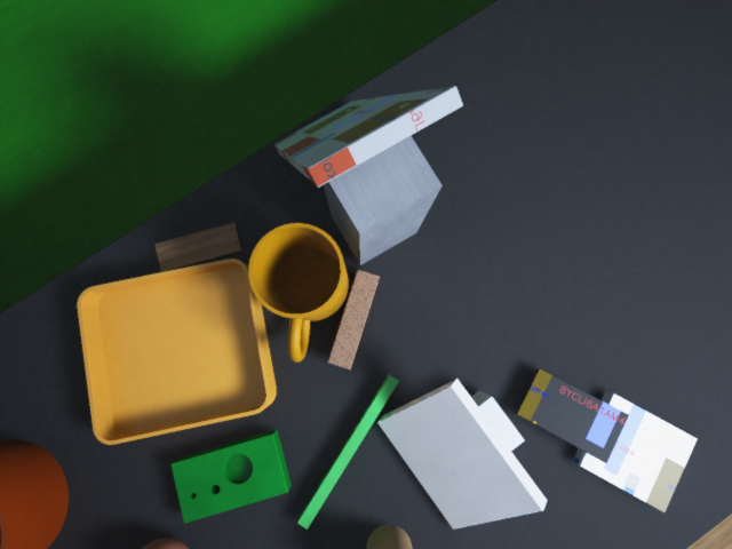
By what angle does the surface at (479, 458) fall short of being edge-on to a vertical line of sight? 45 deg
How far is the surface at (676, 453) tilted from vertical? 90 deg
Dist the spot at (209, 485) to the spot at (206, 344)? 128 mm
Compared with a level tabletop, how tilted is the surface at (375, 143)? 30 deg
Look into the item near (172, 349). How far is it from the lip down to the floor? 27 mm
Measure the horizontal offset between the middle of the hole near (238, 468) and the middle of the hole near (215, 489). 27 mm
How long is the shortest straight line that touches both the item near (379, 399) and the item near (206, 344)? 81 mm
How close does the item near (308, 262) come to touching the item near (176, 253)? 40 mm
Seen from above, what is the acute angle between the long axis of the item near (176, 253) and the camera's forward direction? 70 deg
